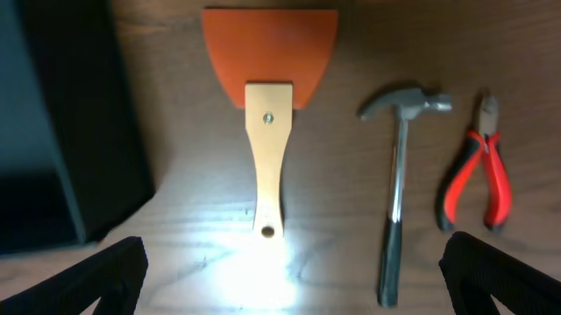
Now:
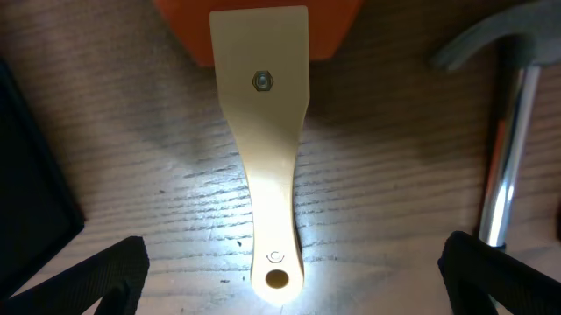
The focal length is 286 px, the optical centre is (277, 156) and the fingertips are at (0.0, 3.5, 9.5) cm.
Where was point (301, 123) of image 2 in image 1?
[287, 141]
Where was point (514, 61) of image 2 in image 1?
[398, 117]
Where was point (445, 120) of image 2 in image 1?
[367, 145]
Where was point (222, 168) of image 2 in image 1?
[241, 164]
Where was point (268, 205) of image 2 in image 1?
[266, 185]
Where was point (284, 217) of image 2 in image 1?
[275, 194]
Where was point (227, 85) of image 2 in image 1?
[250, 119]
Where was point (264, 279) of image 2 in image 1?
[260, 231]
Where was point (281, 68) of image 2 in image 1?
[278, 113]
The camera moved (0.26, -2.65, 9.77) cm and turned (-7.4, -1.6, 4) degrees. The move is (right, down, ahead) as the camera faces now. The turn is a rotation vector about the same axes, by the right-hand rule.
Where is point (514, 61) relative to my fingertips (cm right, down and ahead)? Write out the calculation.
In image 1: (398, 117)
Lens distortion: small
With the camera's turn undone = (398, 117) rotated by (7.4, 1.6, -4) degrees = (407, 69)
Parallax in x = 407 - 514 = -107 px
Pixels from centre = 407 - 277 = 130 px
Depth = (focal length × move right - pixels from centre × move ahead) / parallax = (286 × 0.26 - 130 × 9.77) / (-107) = (74.36 - 1270.1) / (-107) = -1195.74 / (-107) = 11.2 cm
Right of the camera = (x - centre x) × depth / focal length = (514 - 277) × 11.2 / 286 = 9.3 cm
Down from the camera = (y - centre y) × depth / focal length = (61 - 156) × 11.2 / 286 = -3.7 cm
From the fingertips = (right, down, depth) - fingertips = (9.3, -3.7, 11.2) - (0.0, 3.5, 9.5) = (9.3, -7.2, 1.7) cm
Between the fingers? no
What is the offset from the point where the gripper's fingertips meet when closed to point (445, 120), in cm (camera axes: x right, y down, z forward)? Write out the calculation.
In image 1: (367, 145)
Lens distortion: small
With the camera's turn undone = (367, 145) rotated by (7.4, 1.6, -4) degrees = (375, 101)
Parallax in x = 375 - 445 = -70 px
Pixels from centre = 375 - 277 = 98 px
Depth = (focal length × move right - pixels from centre × move ahead) / parallax = (286 × 0.26 - 98 × 9.77) / (-70) = (74.36 - 957.46) / (-70) = -883.1 / (-70) = 12.6 cm
Right of the camera = (x - centre x) × depth / focal length = (445 - 277) × 12.6 / 286 = 7.4 cm
Down from the camera = (y - centre y) × depth / focal length = (120 - 156) × 12.6 / 286 = -1.6 cm
From the fingertips = (right, down, depth) - fingertips = (7.4, -1.6, 12.6) - (0.0, 3.5, 9.5) = (7.4, -5.1, 3.1) cm
Between the fingers? no
